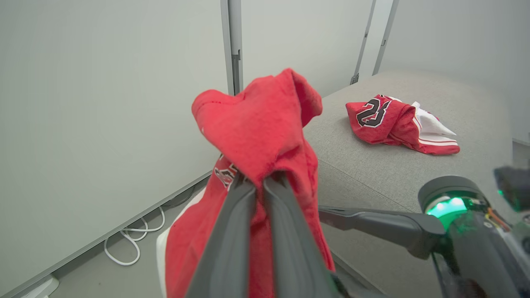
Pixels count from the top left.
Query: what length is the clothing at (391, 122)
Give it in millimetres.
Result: 237
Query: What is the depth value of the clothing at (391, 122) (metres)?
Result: 0.407
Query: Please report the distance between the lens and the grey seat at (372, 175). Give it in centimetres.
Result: 40.0
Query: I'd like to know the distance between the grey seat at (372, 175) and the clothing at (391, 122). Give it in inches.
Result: 4.5
